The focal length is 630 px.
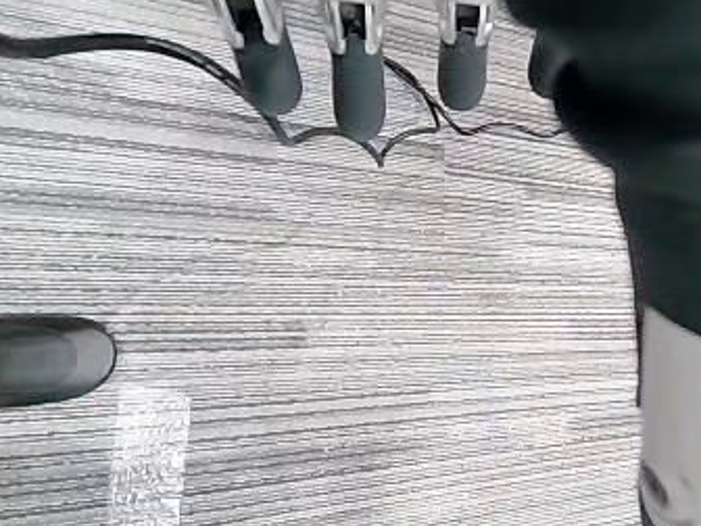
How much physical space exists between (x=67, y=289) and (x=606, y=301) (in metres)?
0.586

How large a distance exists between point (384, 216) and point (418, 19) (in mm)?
229

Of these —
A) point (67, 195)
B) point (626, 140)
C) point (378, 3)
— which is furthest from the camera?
point (67, 195)

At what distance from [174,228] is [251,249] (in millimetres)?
69

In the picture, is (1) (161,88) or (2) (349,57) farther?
(1) (161,88)

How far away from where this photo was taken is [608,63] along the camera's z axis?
6.0 cm

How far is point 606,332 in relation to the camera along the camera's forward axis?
75.8 centimetres

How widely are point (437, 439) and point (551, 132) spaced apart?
1.290 feet

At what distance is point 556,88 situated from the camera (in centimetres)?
7.3

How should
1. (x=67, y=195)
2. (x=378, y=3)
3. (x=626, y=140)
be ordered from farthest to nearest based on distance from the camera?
(x=67, y=195)
(x=378, y=3)
(x=626, y=140)

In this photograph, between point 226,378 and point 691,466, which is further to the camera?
point 226,378

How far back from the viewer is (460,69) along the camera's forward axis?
174mm

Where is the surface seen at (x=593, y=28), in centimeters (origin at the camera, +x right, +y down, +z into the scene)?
(2.4, -2.3, 5.8)

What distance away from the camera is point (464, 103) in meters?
0.188

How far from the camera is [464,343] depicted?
69.1 cm

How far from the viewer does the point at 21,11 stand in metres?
0.570

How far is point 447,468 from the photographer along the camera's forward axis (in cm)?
67.6

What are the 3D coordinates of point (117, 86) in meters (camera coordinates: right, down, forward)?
(-0.202, -0.158, 0.596)

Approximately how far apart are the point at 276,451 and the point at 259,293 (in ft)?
0.494

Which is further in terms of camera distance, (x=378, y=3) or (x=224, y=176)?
(x=224, y=176)

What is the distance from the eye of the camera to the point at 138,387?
59.2 centimetres

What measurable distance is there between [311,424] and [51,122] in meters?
0.353

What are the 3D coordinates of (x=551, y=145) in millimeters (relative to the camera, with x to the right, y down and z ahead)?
(249, -148, 749)
